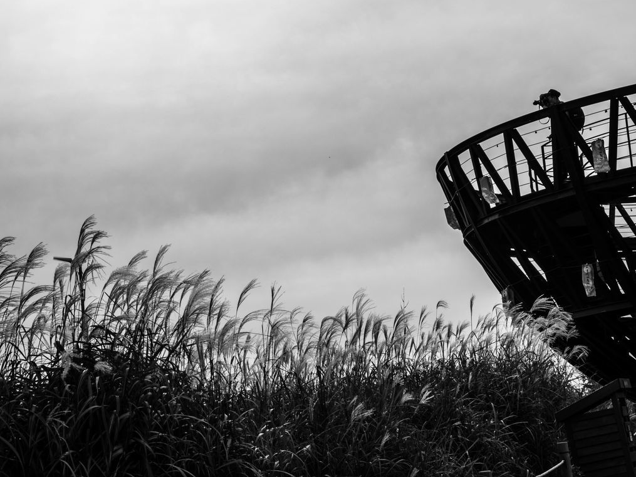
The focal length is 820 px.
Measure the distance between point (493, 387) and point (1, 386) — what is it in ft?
19.1

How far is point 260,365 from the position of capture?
21.2 ft

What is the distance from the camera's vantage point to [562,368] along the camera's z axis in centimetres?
1105

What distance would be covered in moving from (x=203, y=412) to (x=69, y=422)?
91cm

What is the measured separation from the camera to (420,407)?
7.87 metres

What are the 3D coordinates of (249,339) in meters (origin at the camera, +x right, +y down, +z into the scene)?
(-0.54, 0.78, 6.36)

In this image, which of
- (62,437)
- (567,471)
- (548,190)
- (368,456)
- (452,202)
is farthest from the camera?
(452,202)

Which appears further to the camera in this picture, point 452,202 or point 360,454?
point 452,202

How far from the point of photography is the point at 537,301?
11601mm

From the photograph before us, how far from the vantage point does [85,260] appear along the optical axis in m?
5.16

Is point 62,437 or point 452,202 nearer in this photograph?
point 62,437

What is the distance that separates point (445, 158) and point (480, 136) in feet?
5.33

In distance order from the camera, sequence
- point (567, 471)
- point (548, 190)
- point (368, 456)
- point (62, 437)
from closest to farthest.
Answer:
point (62, 437) → point (368, 456) → point (567, 471) → point (548, 190)

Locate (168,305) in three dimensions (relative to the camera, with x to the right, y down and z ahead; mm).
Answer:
(-1033, 463, 5650)

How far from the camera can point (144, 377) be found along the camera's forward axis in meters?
5.09

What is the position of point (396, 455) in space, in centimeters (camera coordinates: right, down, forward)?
(60, 164, 619)

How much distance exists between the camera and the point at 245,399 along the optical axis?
5.95 meters

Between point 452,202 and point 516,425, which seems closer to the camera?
point 516,425

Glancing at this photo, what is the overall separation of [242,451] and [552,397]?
19.2ft

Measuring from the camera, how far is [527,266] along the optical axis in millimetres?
18095

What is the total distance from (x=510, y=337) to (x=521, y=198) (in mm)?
7494

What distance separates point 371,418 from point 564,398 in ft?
16.2

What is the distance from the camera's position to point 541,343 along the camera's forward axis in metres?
10.5
